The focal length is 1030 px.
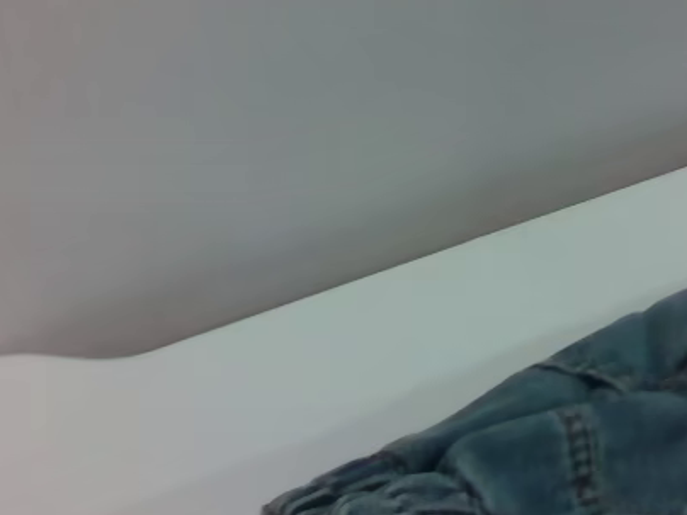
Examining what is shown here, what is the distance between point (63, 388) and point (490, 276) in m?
0.182

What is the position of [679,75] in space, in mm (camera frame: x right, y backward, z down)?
(155, -476, -84)

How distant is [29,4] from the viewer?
30.9 centimetres

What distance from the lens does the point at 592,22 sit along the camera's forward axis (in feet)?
1.394

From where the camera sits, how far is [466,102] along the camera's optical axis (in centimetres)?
42.2

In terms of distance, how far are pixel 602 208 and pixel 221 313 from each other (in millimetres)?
181

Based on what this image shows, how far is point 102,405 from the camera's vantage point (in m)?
0.404

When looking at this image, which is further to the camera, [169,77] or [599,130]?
[599,130]

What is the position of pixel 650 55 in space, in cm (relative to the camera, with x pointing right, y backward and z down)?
(13.6, -45.7, -9.0)

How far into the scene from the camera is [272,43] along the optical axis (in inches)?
14.04

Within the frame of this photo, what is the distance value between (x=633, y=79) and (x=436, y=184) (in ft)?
0.339

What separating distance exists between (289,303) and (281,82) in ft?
0.394

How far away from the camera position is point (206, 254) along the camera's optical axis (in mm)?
416

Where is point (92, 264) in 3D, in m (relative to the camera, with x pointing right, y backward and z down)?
(-0.095, -0.394, 0.002)

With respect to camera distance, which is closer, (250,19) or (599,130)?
(250,19)

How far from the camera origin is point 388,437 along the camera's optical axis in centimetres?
38.5

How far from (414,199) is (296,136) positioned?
7.6cm

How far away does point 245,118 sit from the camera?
0.375 m

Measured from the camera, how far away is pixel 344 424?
0.391 metres

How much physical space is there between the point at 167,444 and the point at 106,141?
0.377ft

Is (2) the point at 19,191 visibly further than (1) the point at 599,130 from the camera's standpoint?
No
